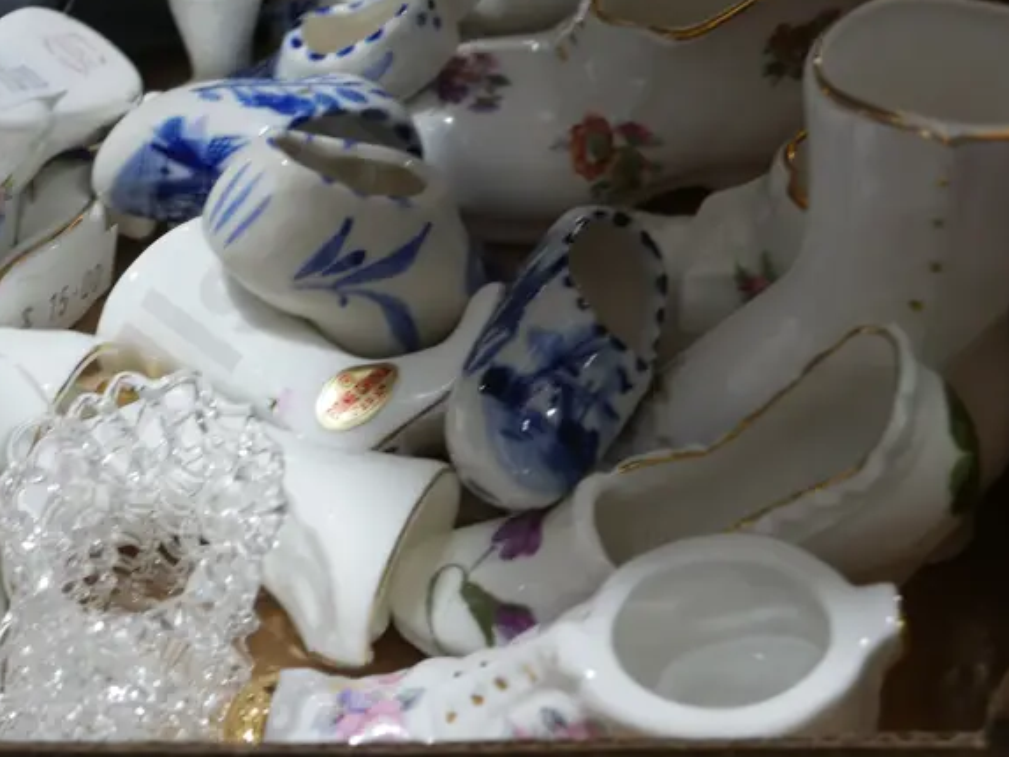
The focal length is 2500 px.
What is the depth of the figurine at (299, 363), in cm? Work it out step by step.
Edge pixels: (104, 303), (456, 379)
Actual span across the view ≈ 7.9 cm
Apparent span = √((456 − 104)² + (379 − 303)²) = 360 px
Depth = focal length × actual span / apparent span = 2500 × 7.9 / 360 = 54.9 cm
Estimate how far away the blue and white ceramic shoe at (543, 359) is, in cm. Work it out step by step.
Edge pixels: (641, 226), (480, 500)
Actual span across the view ≈ 6.0 cm
Apparent span = √((641 − 480)² + (500 − 226)²) = 318 px
Depth = focal length × actual span / apparent span = 2500 × 6.0 / 318 = 47.2 cm
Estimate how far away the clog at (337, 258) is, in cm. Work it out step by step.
Edge pixels: (207, 243), (469, 243)
Actual span across the view ≈ 4.9 cm
Apparent span = 469 − 207 = 262 px
Depth = focal length × actual span / apparent span = 2500 × 4.9 / 262 = 46.8 cm
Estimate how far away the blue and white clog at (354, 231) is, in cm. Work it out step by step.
Edge pixels: (205, 239), (469, 239)
Actual span across the view ≈ 5.0 cm
Apparent span = 469 − 205 = 264 px
Depth = focal length × actual span / apparent span = 2500 × 5.0 / 264 = 47.3 cm
